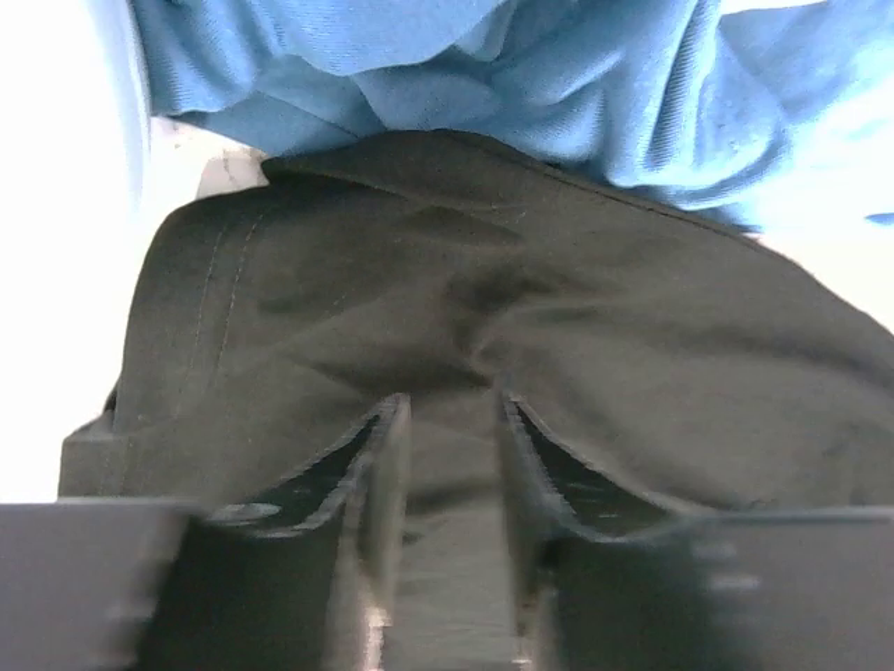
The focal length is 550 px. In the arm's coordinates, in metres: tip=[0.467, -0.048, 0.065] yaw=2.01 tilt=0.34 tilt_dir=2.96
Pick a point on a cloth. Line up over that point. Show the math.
Cloth: pixel (433, 266)
Spot straight below the gripper: (421, 310)
Offset right in the image ≈ 0.004 m
Offset up in the image ≈ 0.019 m
Image right, in the arm's axes = (cos(yaw), sin(yaw)) = (cos(2.01), sin(2.01)) = (-0.425, 0.905)
Image up, in the arm's axes = (-sin(yaw), cos(yaw)) = (-0.905, -0.425)
Move = offset right × image right + offset up × image up = 0.004 × (-0.425, 0.905) + 0.019 × (-0.905, -0.425) = (-0.019, -0.004) m
Target = tip + move = (0.467, -0.048) + (-0.019, -0.004) = (0.448, -0.052) m
Distance to move = √((-0.019)² + (-0.004)²) = 0.019 m
Lined up already (within 0.02 m)? 0.019 < 0.02, so yes
